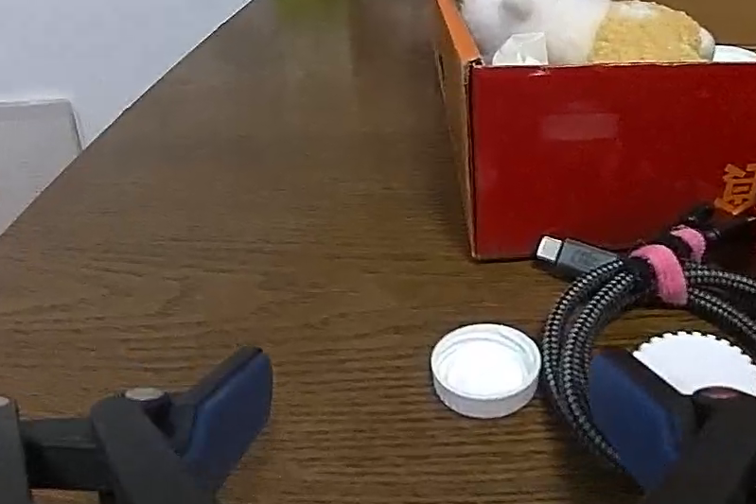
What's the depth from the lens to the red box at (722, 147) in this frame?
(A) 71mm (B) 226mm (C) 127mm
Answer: (B) 226mm
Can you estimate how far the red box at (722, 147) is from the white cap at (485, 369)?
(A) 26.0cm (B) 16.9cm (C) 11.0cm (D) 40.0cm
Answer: (C) 11.0cm
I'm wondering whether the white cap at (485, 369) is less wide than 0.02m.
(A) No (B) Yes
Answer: (A) No
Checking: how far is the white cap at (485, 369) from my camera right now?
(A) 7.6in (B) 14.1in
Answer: (A) 7.6in
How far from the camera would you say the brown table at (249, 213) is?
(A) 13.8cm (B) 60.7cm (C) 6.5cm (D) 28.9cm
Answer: (D) 28.9cm
